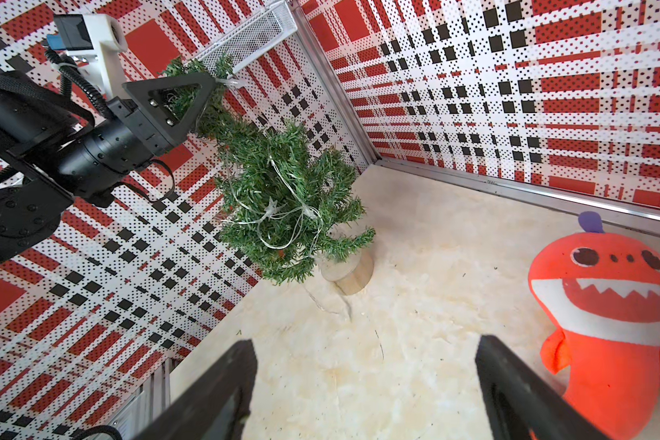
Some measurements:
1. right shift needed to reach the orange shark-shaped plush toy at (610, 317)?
yes
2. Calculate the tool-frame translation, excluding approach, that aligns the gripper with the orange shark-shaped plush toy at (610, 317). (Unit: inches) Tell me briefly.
Go 9.1 in right and 4.3 in down.
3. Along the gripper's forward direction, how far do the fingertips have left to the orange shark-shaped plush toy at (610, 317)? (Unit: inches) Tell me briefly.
Around 4.8 in to go.
